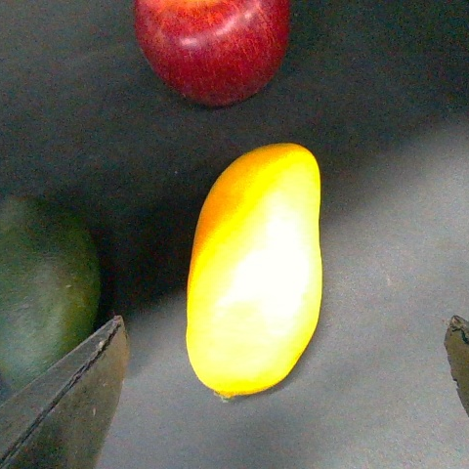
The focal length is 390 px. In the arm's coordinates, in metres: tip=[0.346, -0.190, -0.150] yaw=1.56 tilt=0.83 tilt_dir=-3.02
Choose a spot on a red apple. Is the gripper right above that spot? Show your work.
Red apple: at (213, 43)
Spot straight below the gripper: (285, 338)
Error right in the picture ~ -0.028 m
Error up in the picture ~ 0.126 m
Picture right, in the arm's axes = (cos(yaw), sin(yaw)) = (cos(1.56), sin(1.56)) = (0.011, 1.000)
Picture up, in the arm's axes = (-sin(yaw), cos(yaw)) = (-1.000, 0.011)
Move = error right * picture right + error up * picture up = -0.028 * (0.011, 1.000) + 0.126 * (-1.000, 0.011) = (-0.126, -0.027) m
Target = tip + move = (0.346, -0.190) + (-0.126, -0.027) = (0.220, -0.217) m
Distance to move = sqrt((-0.126)**2 + (-0.027)**2) = 0.129 m
Lined up (within 0.02 m)? 0.129 >= 0.02, so no
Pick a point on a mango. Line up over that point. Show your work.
Mango: at (255, 273)
Spot straight below the gripper: (285, 338)
Error right in the picture ~ -0.011 m
Error up in the picture ~ 0.025 m
Picture right, in the arm's axes = (cos(yaw), sin(yaw)) = (cos(1.56), sin(1.56)) = (0.011, 1.000)
Picture up, in the arm's axes = (-sin(yaw), cos(yaw)) = (-1.000, 0.011)
Move = error right * picture right + error up * picture up = -0.011 * (0.011, 1.000) + 0.025 * (-1.000, 0.011) = (-0.025, -0.011) m
Target = tip + move = (0.346, -0.190) + (-0.025, -0.011) = (0.321, -0.201) m
Distance to move = sqrt((-0.025)**2 + (-0.011)**2) = 0.027 m
Lined up to begin with (within 0.02 m)? 0.027 >= 0.02, so no
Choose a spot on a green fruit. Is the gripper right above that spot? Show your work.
Green fruit: at (31, 288)
Spot straight below the gripper: (285, 338)
Error right in the picture ~ -0.107 m
Error up in the picture ~ 0.019 m
Picture right, in the arm's axes = (cos(yaw), sin(yaw)) = (cos(1.56), sin(1.56)) = (0.011, 1.000)
Picture up, in the arm's axes = (-sin(yaw), cos(yaw)) = (-1.000, 0.011)
Move = error right * picture right + error up * picture up = -0.107 * (0.011, 1.000) + 0.019 * (-1.000, 0.011) = (-0.020, -0.107) m
Target = tip + move = (0.346, -0.190) + (-0.020, -0.107) = (0.326, -0.297) m
Distance to move = sqrt((-0.020)**2 + (-0.107)**2) = 0.109 m
Lined up (within 0.02 m)? 0.109 >= 0.02, so no
